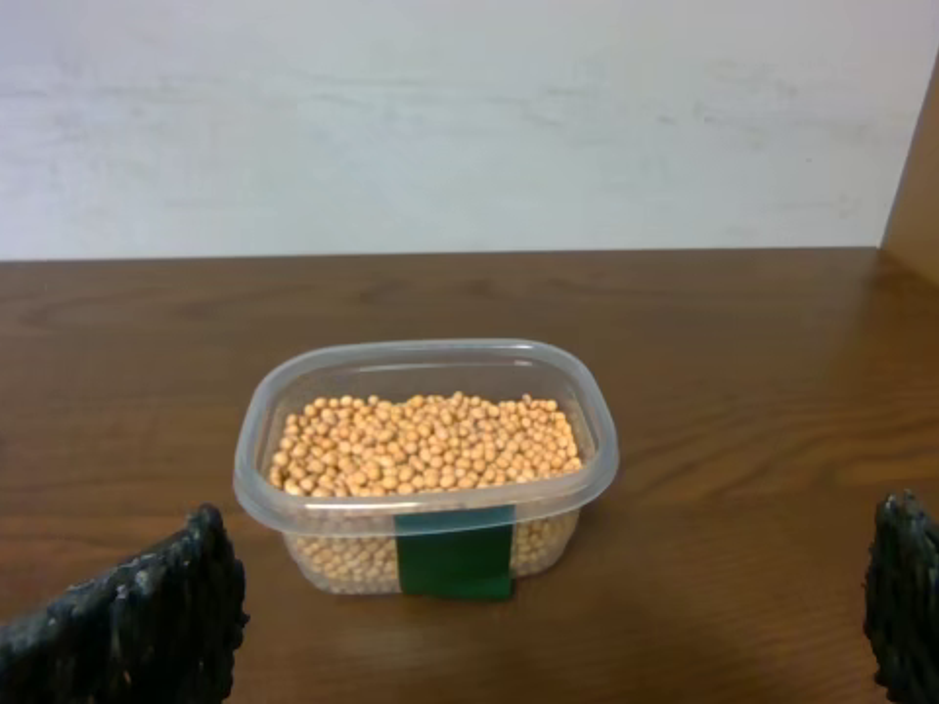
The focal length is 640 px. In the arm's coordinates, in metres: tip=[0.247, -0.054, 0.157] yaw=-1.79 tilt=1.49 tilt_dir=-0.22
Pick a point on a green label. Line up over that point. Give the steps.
Green label: pixel (454, 560)
Spot straight below the gripper: below the picture
Gap right in the picture ≈ -0.031 m
Gap up in the picture ≈ 0.119 m
Picture right, in the arm's axes = (cos(yaw), sin(yaw)) = (cos(-1.79), sin(-1.79)) = (-0.217, -0.976)
Picture up, in the arm's axes = (-sin(yaw), cos(yaw)) = (0.976, -0.217)
Move = gap right × picture right + gap up × picture up = -0.031 × (-0.217, -0.976) + 0.119 × (0.976, -0.217) = (0.123, 0.004) m
Goal = tip + move = (0.247, -0.054) + (0.123, 0.004) = (0.370, -0.050) m
Length of the move = √(0.123² + 0.004²) = 0.123 m
Lined up to begin with (within 0.02 m)? 0.123 ≥ 0.02, so no
